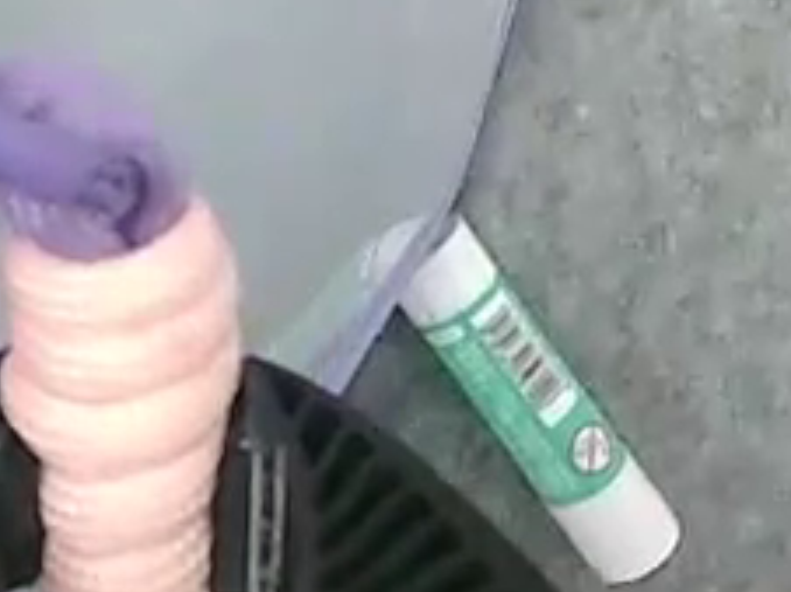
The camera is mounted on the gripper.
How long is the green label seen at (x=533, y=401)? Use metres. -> In the real world, the longest dimension of the green label seen at (x=533, y=401) is about 0.046 m.
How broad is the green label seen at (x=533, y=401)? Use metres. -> The width across the green label seen at (x=533, y=401) works out to 0.019 m.
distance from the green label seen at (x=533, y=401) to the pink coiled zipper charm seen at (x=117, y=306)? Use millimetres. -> The direct distance between the green label seen at (x=533, y=401) and the pink coiled zipper charm seen at (x=117, y=306) works out to 219 mm.
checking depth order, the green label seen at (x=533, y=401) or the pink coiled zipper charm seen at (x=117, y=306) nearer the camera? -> Of the green label seen at (x=533, y=401) and the pink coiled zipper charm seen at (x=117, y=306), the camera is closer to the pink coiled zipper charm.
